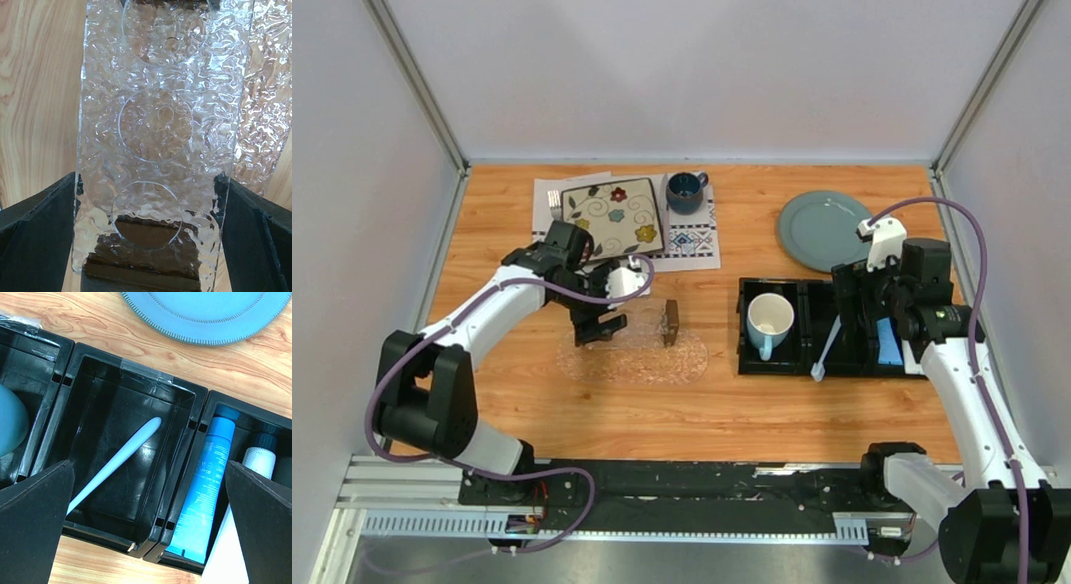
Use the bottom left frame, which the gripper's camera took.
The whitish tube near (258,461): how far in front of the fingers, along the direction the hand points?
76 mm

how much distance between gripper fingers and the blue tube near (205,486)
135 mm

How much reach is still needed along the approach axis to get level with the pale-blue toothbrush near (120,457)?
74 mm

right of the claw: the pale-blue toothbrush near (120,457)?
no

which way to nudge the arm for the whitish tube near (258,461), left or right
right

